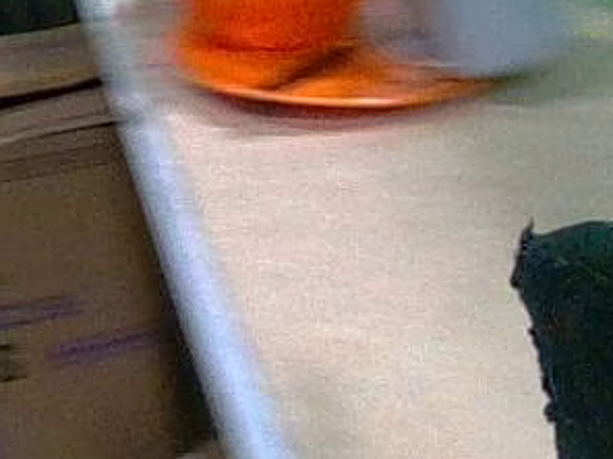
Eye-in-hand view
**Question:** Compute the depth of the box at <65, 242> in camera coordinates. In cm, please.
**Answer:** Approximately 83.9 cm.

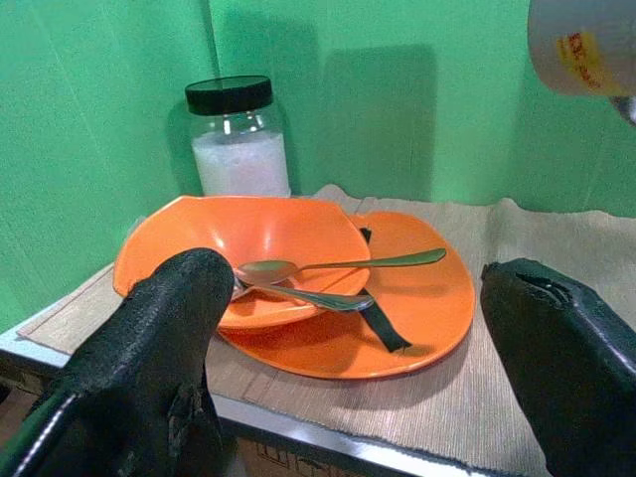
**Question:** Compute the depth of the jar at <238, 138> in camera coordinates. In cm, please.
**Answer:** Approximately 42.8 cm.

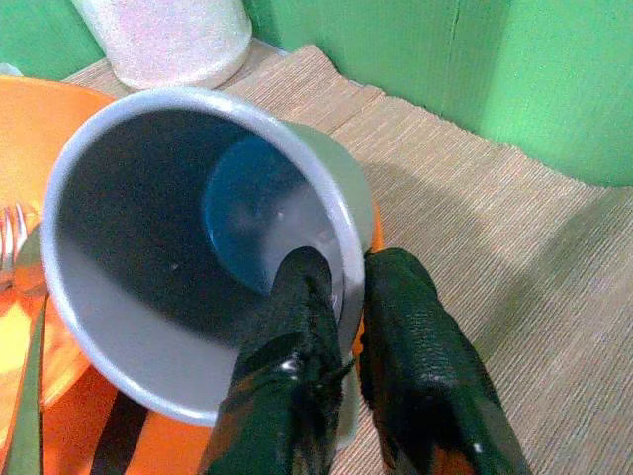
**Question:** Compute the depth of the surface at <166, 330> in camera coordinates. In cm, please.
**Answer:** Approximately 11.6 cm.

